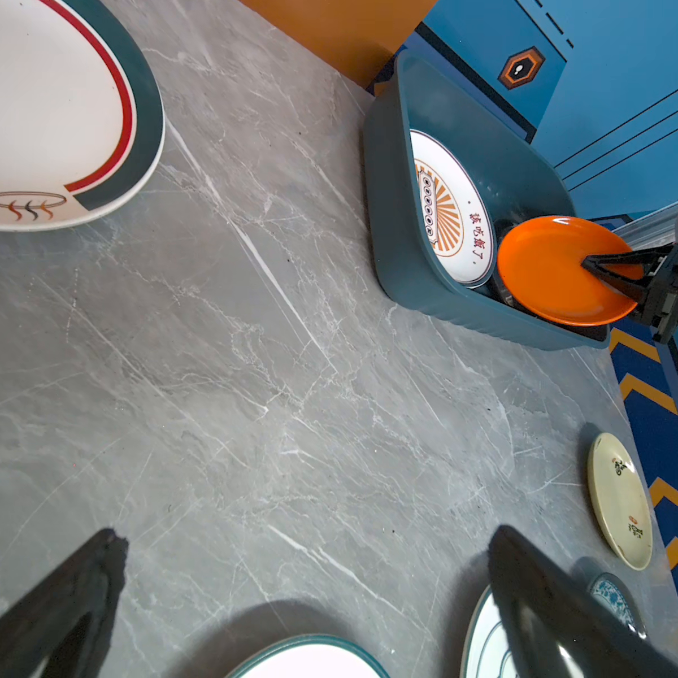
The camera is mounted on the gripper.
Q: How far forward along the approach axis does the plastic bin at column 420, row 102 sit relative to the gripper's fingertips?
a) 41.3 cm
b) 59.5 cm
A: a
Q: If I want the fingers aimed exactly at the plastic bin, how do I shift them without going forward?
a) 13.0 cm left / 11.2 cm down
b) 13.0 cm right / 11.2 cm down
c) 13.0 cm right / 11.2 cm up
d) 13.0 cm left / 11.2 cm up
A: c
